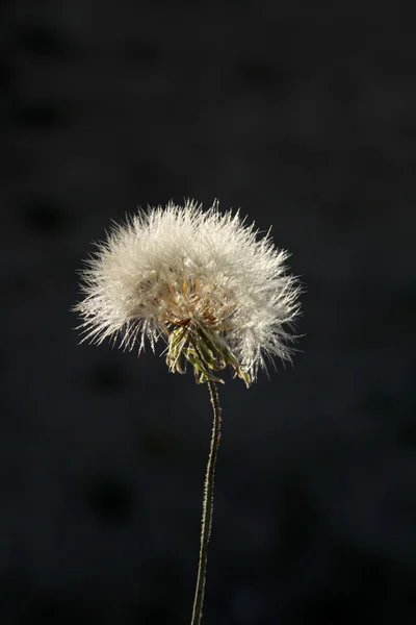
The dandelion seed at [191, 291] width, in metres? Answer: About 0.038 metres
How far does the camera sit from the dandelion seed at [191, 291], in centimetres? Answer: About 18.0 centimetres
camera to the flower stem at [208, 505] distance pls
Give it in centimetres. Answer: About 17.2 centimetres
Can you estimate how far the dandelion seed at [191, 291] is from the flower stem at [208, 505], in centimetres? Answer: About 3.7 centimetres
